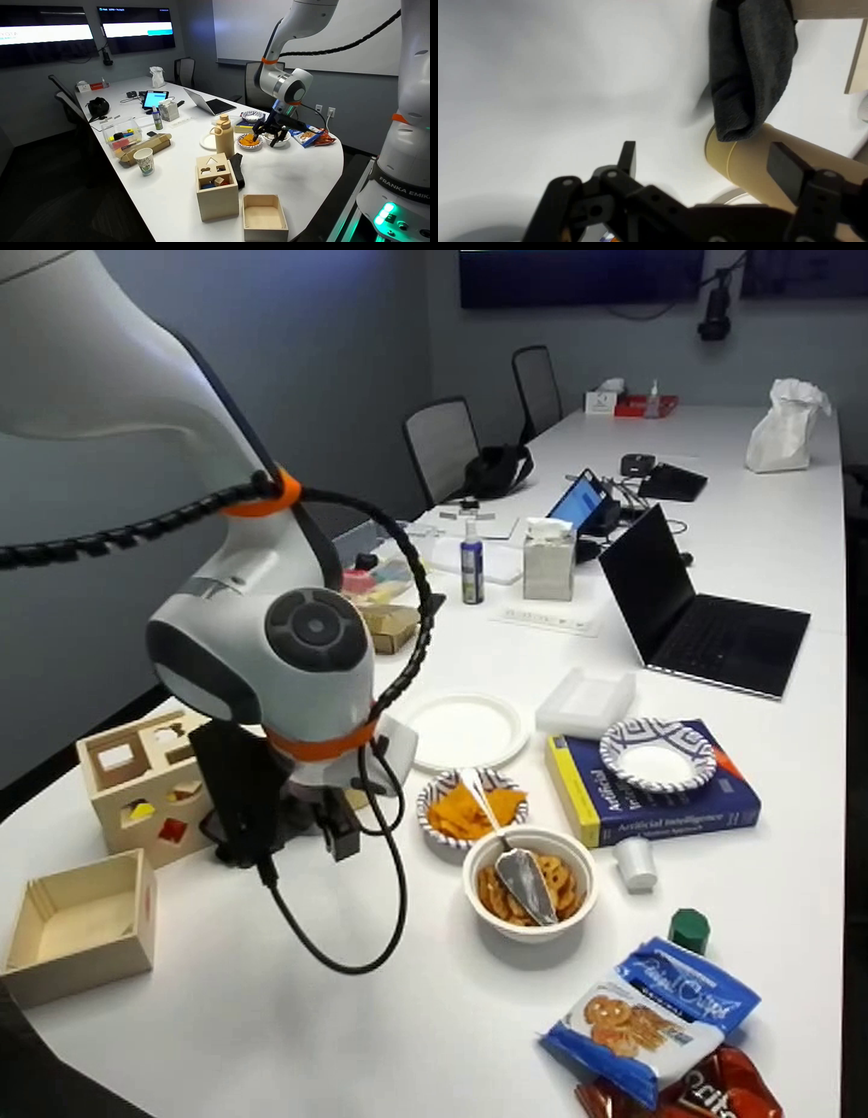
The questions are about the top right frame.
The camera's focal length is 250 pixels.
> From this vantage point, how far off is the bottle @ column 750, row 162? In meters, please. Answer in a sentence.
It's 0.288 m away.
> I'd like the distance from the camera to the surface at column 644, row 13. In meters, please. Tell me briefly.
Estimated at 0.248 m.
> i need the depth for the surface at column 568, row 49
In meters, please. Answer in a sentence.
Its depth is about 0.226 m.
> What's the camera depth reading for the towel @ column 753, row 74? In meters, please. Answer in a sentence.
It's about 0.273 m away.
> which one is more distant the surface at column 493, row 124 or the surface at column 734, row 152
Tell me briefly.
The surface at column 734, row 152, by depth.
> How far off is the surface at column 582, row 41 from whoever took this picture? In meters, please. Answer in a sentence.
The surface at column 582, row 41 sits about 0.229 m away.
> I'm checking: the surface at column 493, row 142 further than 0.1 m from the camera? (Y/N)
Y.
